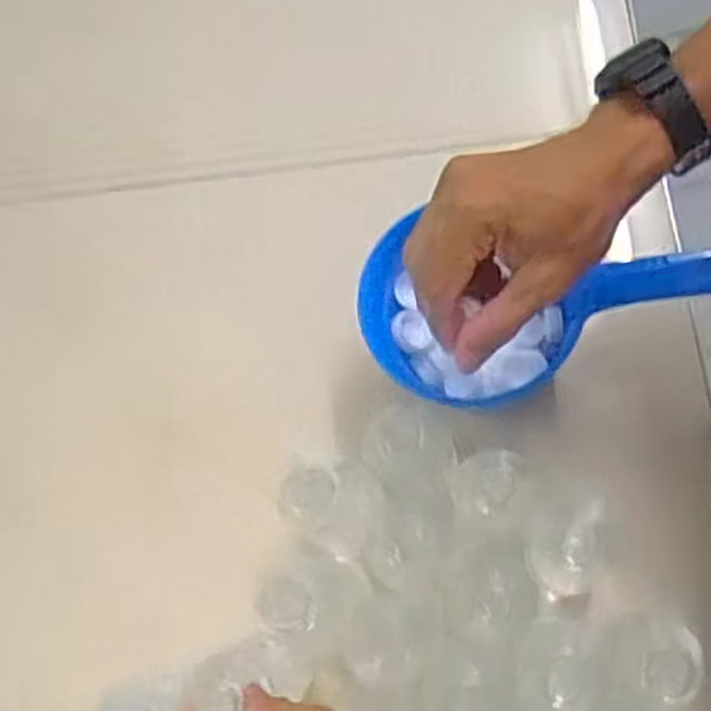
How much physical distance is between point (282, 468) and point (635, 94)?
0.43 metres

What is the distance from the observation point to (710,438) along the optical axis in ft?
2.11

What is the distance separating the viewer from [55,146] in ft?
2.71

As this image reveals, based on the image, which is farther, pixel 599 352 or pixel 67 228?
pixel 67 228

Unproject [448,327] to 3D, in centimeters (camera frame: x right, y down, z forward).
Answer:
(4.9, -1.5, 47.7)

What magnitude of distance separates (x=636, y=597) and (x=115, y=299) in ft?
1.54

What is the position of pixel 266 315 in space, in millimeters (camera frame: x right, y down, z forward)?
(-69, -34, 786)

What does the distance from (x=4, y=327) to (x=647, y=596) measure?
0.54 m

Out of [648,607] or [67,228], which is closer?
[648,607]

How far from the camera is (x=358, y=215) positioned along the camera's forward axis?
780mm

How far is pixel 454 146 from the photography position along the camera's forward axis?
787mm

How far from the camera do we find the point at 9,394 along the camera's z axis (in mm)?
788

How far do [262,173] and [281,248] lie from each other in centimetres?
6.6

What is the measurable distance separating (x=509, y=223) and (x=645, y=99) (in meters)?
0.09

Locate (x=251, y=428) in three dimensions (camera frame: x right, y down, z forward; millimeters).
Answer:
(-78, 56, 766)

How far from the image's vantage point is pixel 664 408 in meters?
0.65

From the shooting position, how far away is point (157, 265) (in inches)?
31.69

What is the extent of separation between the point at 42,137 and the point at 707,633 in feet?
2.15

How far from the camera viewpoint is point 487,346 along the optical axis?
0.47m

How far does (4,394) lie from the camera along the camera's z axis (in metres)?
0.79
